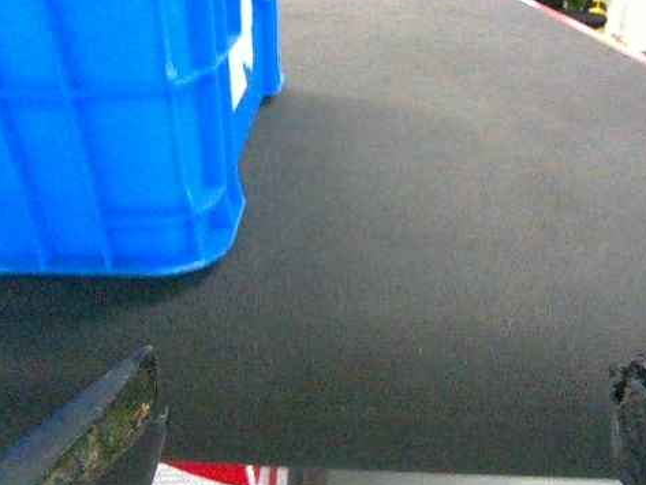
**how far is the spot at pixel (66, 254) from the spot at pixel (280, 484) in real life**
about 719 mm

**Tell me the distance from the viewpoint to the spot at pixel (384, 388).**
about 217 mm

**depth from camera for the spot at pixel (267, 114)**
about 469 mm

